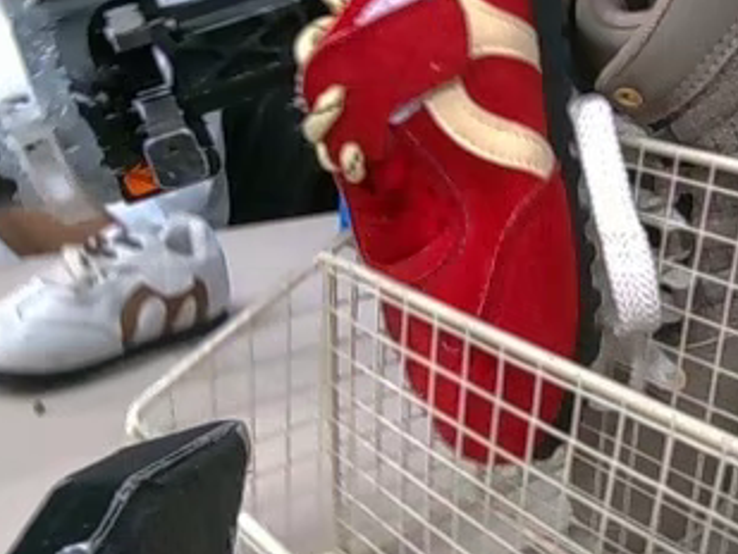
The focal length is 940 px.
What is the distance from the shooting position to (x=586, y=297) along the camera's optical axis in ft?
0.838

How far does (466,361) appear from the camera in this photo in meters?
0.243

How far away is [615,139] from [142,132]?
125 millimetres

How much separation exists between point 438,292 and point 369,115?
4.9cm

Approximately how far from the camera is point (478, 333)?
232mm

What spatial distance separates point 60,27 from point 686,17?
159mm

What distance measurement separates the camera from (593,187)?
24.7 centimetres

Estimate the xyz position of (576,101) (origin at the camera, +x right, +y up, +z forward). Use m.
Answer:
(0.057, 0.048, 0.254)

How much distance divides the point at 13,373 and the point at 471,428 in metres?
0.361

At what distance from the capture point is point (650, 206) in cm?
26.7

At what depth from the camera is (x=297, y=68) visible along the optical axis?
0.261m

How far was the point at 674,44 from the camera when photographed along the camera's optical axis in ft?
0.788

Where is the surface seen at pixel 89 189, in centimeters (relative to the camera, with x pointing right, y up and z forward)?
(-7.2, 2.2, 25.9)

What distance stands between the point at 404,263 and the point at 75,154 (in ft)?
0.289

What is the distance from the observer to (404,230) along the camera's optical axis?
254mm

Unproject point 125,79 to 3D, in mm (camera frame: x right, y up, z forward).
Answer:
(-62, 50, 255)

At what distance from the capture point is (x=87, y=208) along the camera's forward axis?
26.3 centimetres

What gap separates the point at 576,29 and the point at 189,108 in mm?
111
